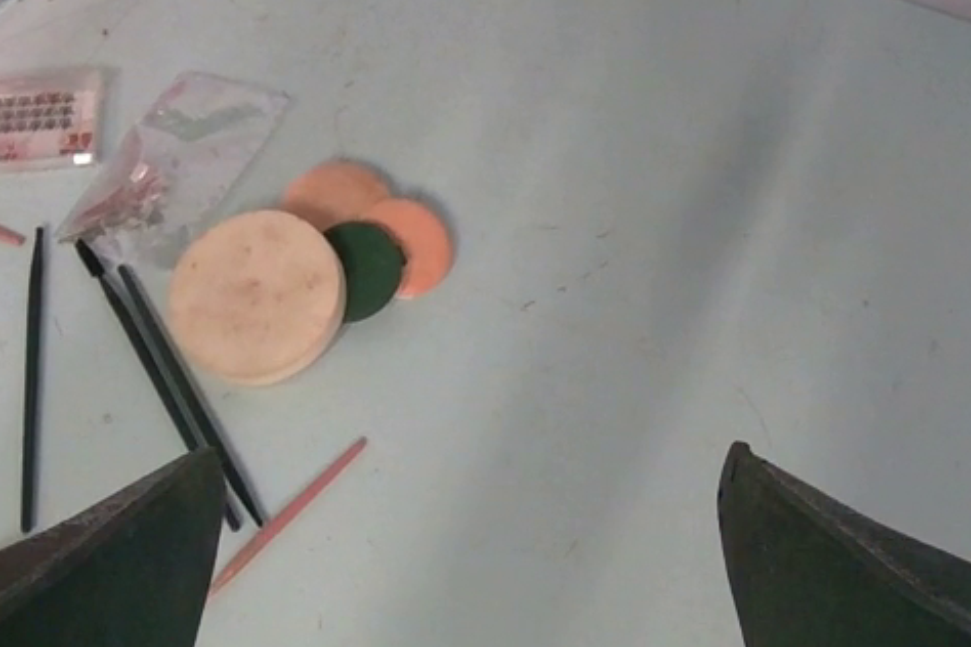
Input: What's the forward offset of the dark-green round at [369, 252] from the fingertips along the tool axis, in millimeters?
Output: 242 mm
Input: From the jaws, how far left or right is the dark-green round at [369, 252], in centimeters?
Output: 5.1 cm left
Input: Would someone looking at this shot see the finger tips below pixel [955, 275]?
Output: yes
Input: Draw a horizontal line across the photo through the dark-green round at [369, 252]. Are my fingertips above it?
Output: no
